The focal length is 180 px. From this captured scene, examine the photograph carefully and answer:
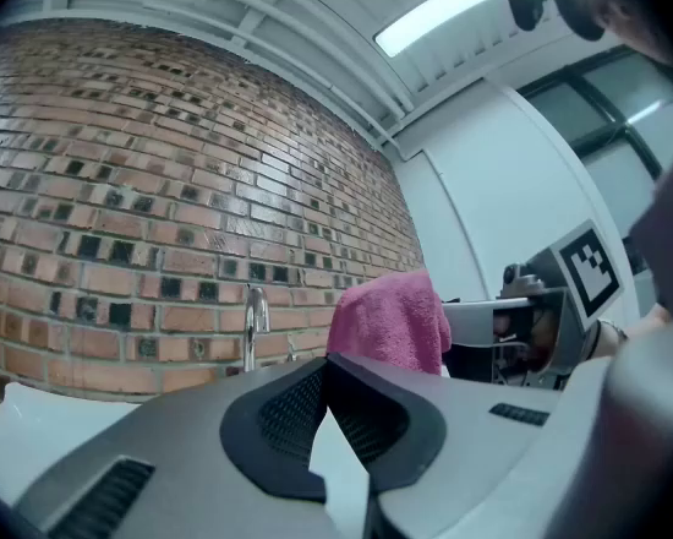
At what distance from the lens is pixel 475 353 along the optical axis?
0.413ft

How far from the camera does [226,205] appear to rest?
432 mm

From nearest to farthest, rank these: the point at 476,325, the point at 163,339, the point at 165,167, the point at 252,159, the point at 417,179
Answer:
the point at 476,325, the point at 163,339, the point at 165,167, the point at 252,159, the point at 417,179

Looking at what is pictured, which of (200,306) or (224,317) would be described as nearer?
(200,306)

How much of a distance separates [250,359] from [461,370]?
1.101 feet

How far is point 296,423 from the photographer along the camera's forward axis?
70 mm

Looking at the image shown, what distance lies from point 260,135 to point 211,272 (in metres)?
0.573

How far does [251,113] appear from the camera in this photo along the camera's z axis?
58.1cm

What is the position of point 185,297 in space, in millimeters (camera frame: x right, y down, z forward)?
(-313, 59, 312)

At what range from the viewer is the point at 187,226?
0.347 metres

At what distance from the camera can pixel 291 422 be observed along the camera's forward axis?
0.219ft

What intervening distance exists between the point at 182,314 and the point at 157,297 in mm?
63

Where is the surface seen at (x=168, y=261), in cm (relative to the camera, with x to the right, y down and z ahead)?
(-35.3, -1.5, 30.1)

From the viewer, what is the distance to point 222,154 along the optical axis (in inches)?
17.73

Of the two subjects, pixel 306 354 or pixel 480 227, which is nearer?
pixel 306 354

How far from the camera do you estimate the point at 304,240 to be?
595mm

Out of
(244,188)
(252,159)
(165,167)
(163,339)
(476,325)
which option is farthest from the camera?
(252,159)

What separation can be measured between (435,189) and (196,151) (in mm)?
1656

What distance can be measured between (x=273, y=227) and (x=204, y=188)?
223mm

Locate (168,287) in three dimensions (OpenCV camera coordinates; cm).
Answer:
(-34.2, 3.8, 29.1)

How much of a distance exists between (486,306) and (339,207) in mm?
758

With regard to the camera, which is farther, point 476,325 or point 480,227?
point 480,227

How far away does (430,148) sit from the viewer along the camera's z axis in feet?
4.737
